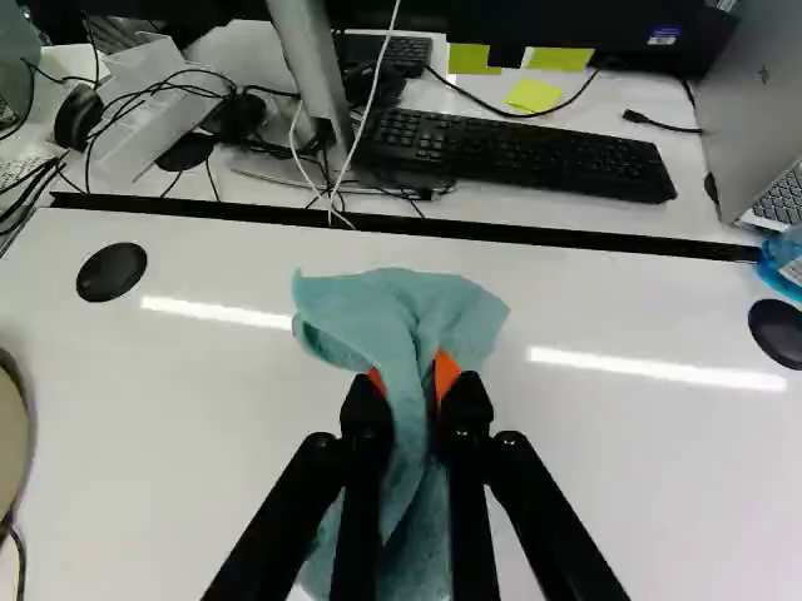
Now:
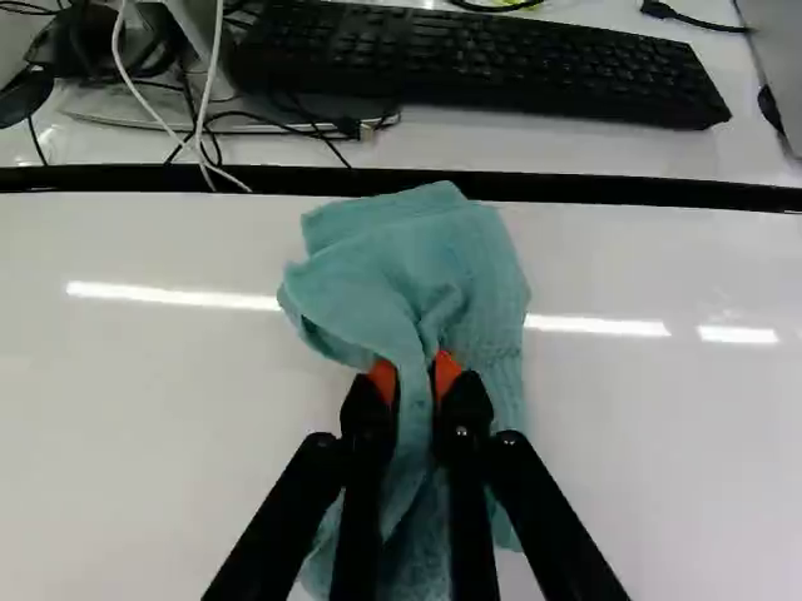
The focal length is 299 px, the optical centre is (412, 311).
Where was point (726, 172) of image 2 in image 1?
[673, 232]
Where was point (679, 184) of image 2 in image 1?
[640, 239]
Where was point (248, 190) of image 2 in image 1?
[353, 228]
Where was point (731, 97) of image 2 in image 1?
[679, 182]
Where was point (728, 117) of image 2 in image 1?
[675, 195]
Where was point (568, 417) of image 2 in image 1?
[560, 376]
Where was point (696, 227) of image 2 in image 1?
[649, 267]
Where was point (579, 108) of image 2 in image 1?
[573, 188]
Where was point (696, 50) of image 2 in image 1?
[659, 148]
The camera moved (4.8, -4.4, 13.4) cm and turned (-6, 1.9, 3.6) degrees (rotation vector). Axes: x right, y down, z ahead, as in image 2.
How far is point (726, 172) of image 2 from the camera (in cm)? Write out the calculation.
Same point in image 1: (673, 232)
Lens distortion: too large to triangulate
Estimated depth ≈ 26.1 cm
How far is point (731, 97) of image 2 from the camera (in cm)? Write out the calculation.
Same point in image 1: (679, 182)
Lens distortion: too large to triangulate
Estimated depth ≈ 29.1 cm
